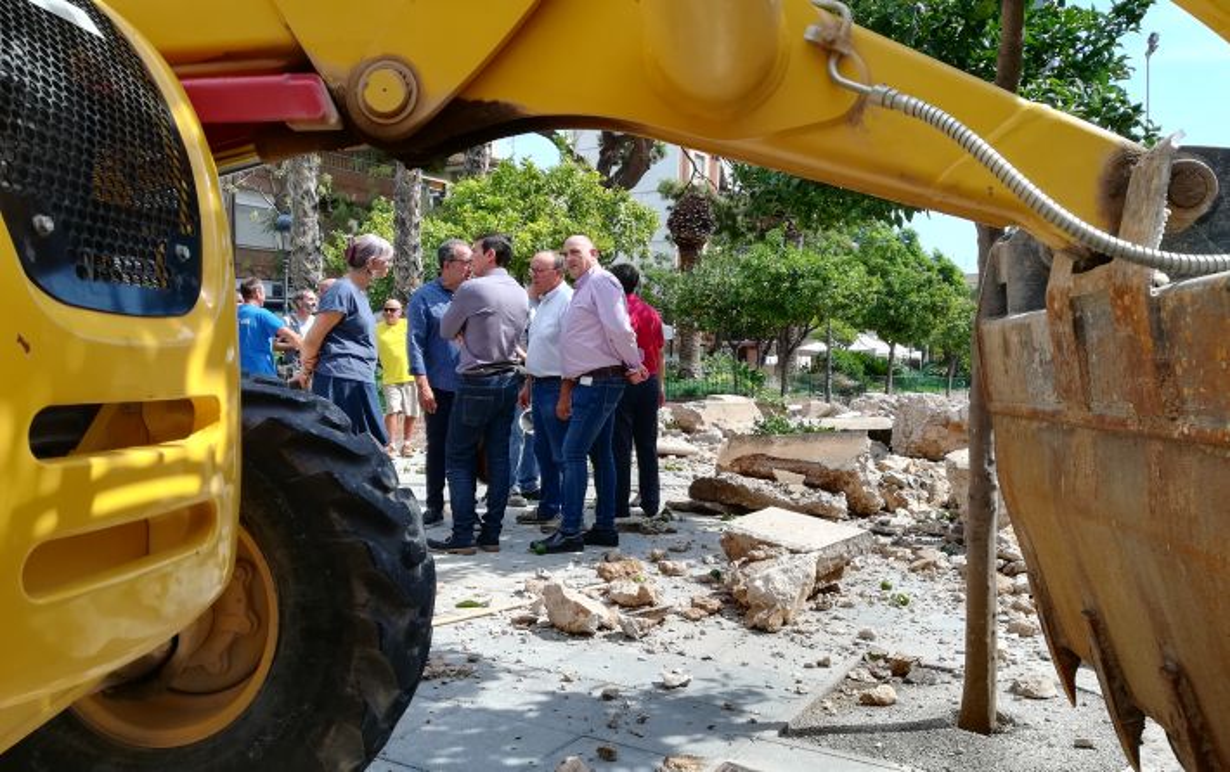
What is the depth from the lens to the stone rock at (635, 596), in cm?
555.5
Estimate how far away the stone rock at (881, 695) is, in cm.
429.7
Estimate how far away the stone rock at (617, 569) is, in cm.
628.9
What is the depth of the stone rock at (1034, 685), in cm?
441.8
